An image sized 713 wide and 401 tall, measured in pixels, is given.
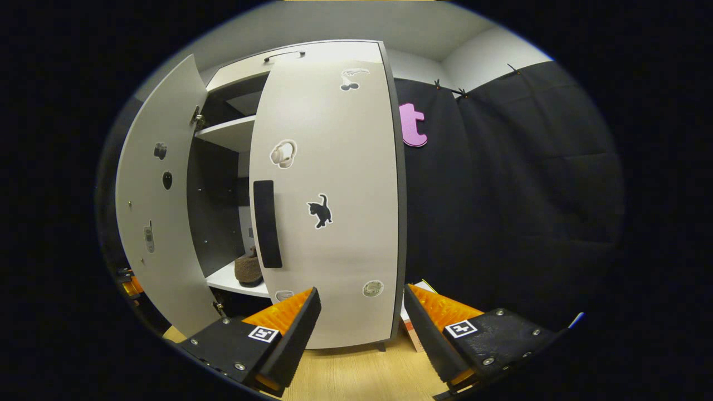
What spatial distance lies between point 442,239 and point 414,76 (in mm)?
1218

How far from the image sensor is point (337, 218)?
0.270m

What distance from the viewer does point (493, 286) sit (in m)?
0.655

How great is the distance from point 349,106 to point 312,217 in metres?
0.224

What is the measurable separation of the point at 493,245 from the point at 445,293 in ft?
1.344

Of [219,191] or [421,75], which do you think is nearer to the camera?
[219,191]

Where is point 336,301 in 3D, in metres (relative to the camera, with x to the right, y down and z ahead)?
(-0.038, 0.198, 0.278)

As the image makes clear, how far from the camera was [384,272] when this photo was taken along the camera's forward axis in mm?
294

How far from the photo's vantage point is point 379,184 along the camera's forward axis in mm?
284

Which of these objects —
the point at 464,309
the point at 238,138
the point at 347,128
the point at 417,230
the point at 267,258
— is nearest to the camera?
the point at 464,309

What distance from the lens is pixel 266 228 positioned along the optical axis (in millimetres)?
212

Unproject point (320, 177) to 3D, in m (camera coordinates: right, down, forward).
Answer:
(-0.055, -0.046, 0.262)

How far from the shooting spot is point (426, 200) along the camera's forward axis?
828 mm

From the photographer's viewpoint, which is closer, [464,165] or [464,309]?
[464,309]

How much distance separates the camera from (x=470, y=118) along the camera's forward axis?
0.835 m

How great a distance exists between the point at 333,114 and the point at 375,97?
0.096 m

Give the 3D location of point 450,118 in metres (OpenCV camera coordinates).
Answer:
(0.571, -0.598, 0.853)

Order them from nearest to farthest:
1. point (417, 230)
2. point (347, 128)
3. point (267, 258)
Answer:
point (267, 258) → point (347, 128) → point (417, 230)

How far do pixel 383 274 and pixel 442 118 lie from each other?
1.018 metres

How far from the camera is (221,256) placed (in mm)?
451

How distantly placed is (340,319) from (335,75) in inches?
21.62

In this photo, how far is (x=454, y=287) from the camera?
822 millimetres

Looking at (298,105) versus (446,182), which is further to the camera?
(446,182)
